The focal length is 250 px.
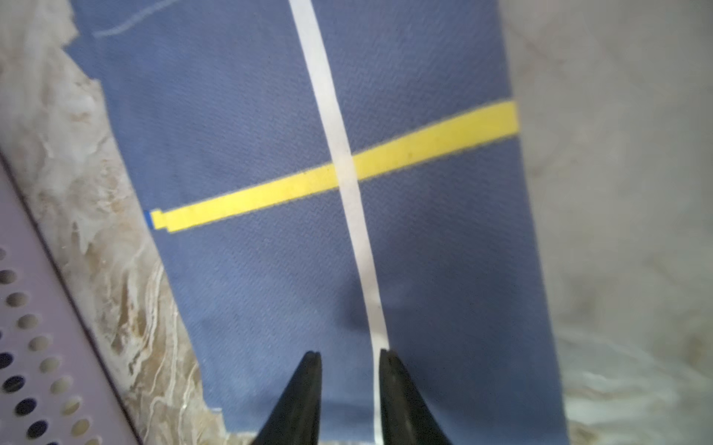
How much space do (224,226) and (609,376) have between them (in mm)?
154

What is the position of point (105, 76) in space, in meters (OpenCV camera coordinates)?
(-0.111, -0.061, 0.113)

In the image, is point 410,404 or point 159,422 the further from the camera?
point 159,422

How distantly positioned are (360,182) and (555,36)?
0.070m

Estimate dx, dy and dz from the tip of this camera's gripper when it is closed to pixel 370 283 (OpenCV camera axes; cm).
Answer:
(0.7, -2.8, 0.3)

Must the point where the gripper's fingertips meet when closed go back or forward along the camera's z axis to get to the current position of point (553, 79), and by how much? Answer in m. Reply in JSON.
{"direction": "back", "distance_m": 0.020}

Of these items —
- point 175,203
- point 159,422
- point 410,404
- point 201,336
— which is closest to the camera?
point 410,404

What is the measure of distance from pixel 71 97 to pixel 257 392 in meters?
0.183

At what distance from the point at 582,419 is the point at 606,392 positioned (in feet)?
0.045

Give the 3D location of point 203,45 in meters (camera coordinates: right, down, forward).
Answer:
(-0.053, -0.059, 0.090)

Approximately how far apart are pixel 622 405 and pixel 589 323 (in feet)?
0.103

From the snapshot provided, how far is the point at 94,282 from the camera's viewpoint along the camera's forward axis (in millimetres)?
169

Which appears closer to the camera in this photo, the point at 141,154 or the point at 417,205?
the point at 417,205

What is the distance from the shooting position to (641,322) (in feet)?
0.267

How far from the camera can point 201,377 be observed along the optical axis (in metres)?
0.144

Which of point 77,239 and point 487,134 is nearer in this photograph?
point 487,134

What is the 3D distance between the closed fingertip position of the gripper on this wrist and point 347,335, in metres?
0.012

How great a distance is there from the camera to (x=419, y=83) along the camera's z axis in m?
0.077

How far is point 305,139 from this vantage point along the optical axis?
9.0 cm

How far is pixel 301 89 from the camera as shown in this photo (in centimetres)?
8.6

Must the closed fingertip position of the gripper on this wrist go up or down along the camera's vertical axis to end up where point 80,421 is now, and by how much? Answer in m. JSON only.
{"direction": "down", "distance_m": 0.074}

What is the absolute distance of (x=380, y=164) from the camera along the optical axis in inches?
3.38

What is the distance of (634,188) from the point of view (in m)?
0.075

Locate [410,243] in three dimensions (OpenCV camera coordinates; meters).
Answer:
(0.021, 0.007, 0.090)

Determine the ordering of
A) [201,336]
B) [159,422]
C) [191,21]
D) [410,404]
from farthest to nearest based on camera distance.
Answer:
[159,422]
[201,336]
[191,21]
[410,404]

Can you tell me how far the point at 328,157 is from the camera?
0.090 meters

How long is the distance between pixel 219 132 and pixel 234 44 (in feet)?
0.095
